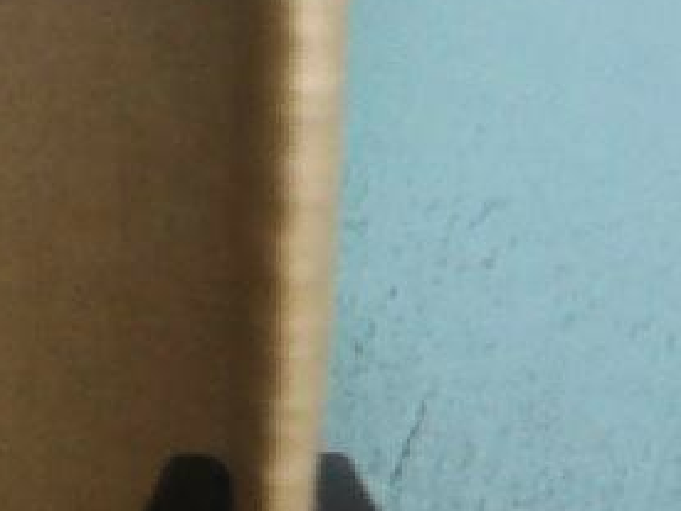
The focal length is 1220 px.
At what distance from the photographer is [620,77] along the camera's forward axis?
434 millimetres

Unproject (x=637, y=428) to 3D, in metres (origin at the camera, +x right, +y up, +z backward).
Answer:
(0.090, -0.052, -0.381)

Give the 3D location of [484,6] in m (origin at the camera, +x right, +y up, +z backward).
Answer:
(0.051, 0.090, -0.441)

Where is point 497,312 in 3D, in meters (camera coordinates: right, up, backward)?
(0.049, -0.018, -0.392)

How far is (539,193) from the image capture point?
1.348ft

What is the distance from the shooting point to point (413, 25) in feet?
1.426

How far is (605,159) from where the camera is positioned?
16.50 inches

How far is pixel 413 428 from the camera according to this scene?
0.375 m

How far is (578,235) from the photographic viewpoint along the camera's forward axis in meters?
0.406

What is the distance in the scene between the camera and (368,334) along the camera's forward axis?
38.5 cm

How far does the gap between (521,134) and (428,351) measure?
3.41 inches

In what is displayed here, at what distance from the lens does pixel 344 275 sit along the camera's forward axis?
39.3 centimetres

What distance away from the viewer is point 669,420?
1.257ft
